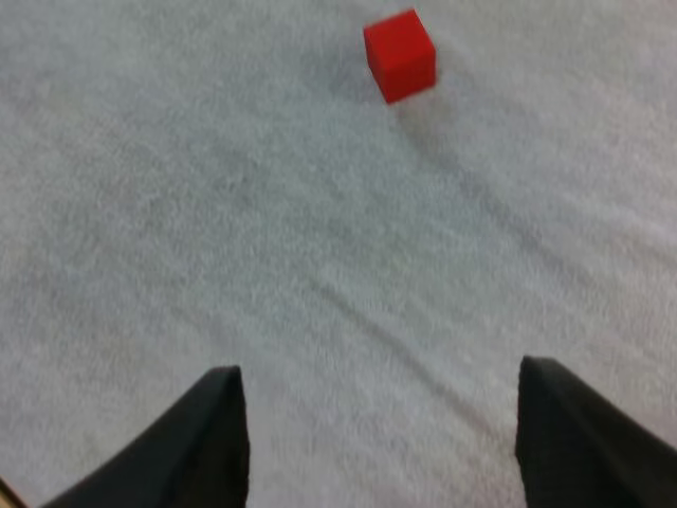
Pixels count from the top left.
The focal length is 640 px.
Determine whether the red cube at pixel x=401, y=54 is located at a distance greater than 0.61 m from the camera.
no
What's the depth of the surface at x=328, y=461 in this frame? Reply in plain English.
In this image, the depth of the surface at x=328, y=461 is roughly 0.385 m.
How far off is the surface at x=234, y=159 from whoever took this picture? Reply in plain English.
In this image, the depth of the surface at x=234, y=159 is roughly 0.461 m.
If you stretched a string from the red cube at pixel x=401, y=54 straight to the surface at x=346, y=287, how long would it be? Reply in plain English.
The red cube at pixel x=401, y=54 and the surface at x=346, y=287 sit about 0.161 m from each other.
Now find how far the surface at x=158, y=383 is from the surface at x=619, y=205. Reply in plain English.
The distance of the surface at x=619, y=205 from the surface at x=158, y=383 is about 0.319 m.
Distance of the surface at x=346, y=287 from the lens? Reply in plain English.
The camera's distance to the surface at x=346, y=287 comes out to 0.422 m.
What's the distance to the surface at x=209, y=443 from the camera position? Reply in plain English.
The z-distance from the camera to the surface at x=209, y=443 is 0.097 m.
